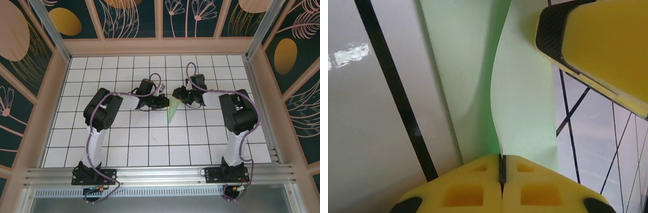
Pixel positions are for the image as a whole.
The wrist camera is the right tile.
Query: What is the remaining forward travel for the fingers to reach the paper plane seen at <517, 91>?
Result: 0.026 meters
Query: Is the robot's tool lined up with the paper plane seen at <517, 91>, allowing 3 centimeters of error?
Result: yes
